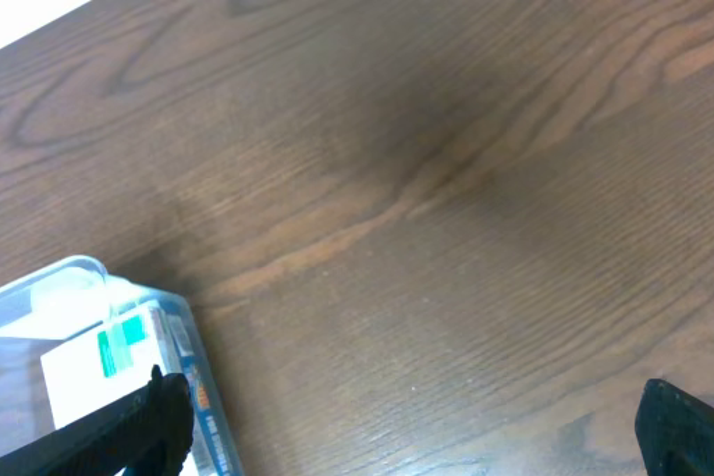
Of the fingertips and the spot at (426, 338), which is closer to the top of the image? The spot at (426, 338)
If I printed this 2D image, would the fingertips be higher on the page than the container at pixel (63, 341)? No
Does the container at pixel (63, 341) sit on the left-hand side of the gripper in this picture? Yes
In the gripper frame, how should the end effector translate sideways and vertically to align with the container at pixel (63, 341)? 0.288 metres left, then 0.150 metres down
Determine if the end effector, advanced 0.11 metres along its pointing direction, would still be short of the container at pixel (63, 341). Yes
